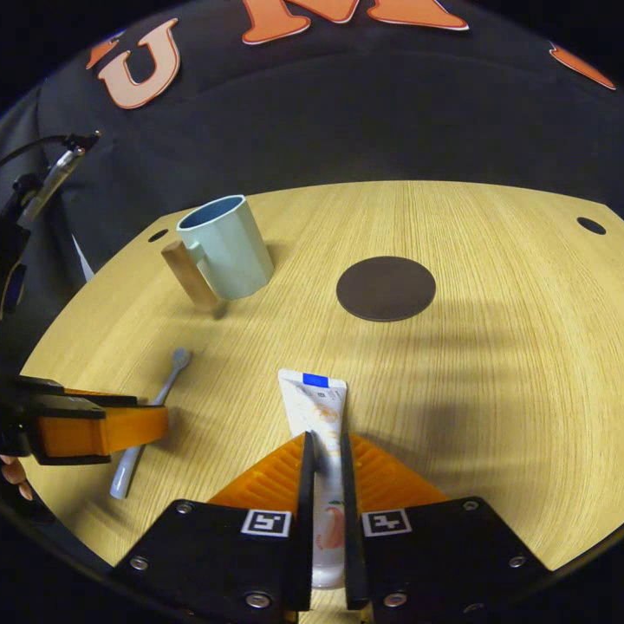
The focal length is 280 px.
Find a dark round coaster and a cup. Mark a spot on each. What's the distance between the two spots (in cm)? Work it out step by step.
Dark round coaster: at (384, 287), depth: about 24.5 cm
Cup: at (218, 258), depth: about 24.4 cm
Offset across the image: about 15.8 cm
Depth offset = 24.5 - 24.4 = 0.1 cm
Total distance = sqrt(offset across the image^2 + depth offset^2) = sqrt(15.8^2 + 0.1^2) = 15.8 cm
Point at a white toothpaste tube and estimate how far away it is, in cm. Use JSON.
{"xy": [318, 395], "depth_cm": 15.8}
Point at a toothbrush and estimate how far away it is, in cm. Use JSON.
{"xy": [122, 479], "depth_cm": 14.2}
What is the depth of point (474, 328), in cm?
19.3
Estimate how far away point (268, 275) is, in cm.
29.0
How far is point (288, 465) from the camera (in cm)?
10.7
